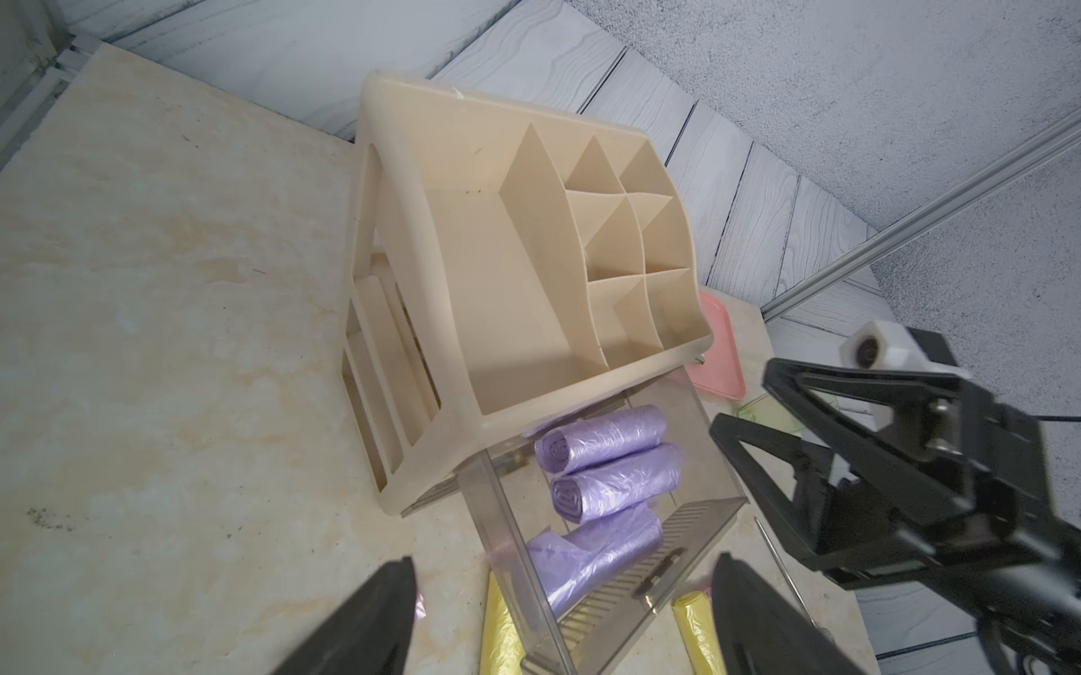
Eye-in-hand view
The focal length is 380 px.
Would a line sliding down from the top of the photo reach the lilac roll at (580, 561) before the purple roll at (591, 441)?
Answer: no
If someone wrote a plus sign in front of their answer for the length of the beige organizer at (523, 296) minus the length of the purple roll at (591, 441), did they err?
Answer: no
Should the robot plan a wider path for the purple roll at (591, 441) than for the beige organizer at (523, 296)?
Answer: no
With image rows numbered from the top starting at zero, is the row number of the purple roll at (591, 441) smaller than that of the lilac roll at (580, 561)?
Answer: yes
